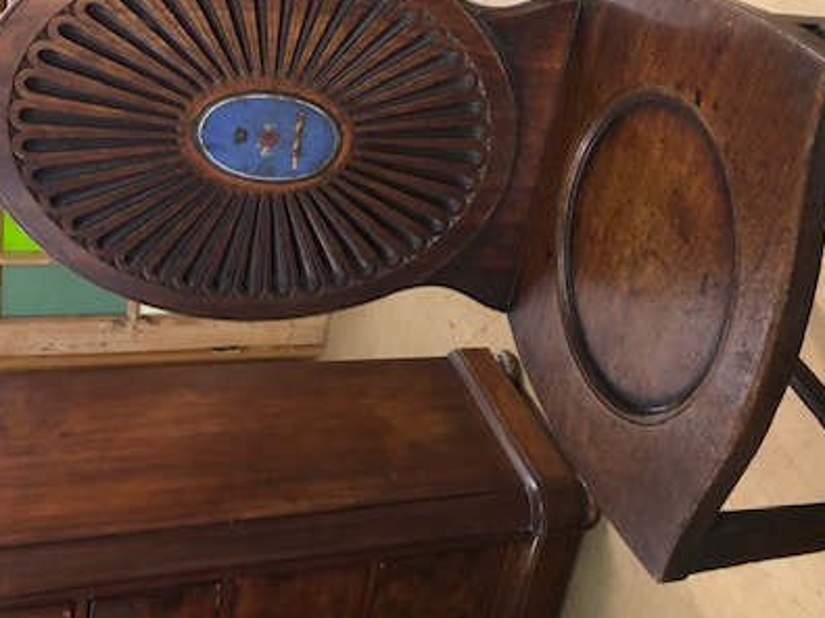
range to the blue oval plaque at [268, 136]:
1.10 meters
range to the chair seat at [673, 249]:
0.98 meters
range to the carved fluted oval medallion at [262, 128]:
1.09 meters
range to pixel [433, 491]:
1.46 meters
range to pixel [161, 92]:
1.06 meters
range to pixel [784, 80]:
0.86 meters
